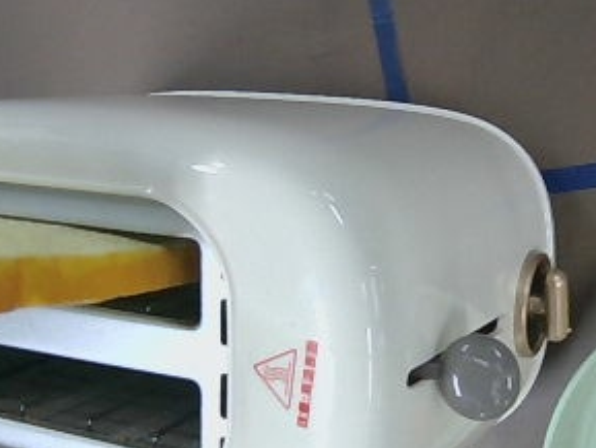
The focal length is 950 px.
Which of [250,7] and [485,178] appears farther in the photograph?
[250,7]

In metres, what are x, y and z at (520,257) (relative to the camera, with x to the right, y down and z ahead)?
(0.080, 0.012, 0.335)

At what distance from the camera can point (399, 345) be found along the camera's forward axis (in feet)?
0.832

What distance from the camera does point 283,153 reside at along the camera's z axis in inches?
10.18

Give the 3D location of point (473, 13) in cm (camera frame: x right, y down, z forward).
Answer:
(7.1, -8.5, 38.4)

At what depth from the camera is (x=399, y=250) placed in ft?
0.838

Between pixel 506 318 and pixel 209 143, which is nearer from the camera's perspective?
pixel 209 143

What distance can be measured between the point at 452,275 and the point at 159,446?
0.346 feet

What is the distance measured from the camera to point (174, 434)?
1.003 feet

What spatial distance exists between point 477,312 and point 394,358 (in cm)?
5.3

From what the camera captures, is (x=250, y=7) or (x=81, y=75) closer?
(x=250, y=7)

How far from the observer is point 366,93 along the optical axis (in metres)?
0.416

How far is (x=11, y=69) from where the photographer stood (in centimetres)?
51.2

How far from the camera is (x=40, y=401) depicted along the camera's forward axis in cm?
34.1

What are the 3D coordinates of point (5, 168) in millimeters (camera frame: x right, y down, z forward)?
(-87, -16, 300)

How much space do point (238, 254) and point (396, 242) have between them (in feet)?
0.141

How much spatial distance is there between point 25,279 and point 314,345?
0.074 m

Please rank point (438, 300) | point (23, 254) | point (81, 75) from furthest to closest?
point (81, 75), point (438, 300), point (23, 254)

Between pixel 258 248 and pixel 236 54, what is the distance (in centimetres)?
20.5

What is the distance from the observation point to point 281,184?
0.253 metres

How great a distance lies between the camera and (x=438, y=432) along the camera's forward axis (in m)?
0.274

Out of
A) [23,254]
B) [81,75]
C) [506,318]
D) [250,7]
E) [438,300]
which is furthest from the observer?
[81,75]

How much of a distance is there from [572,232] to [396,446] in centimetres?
16.0
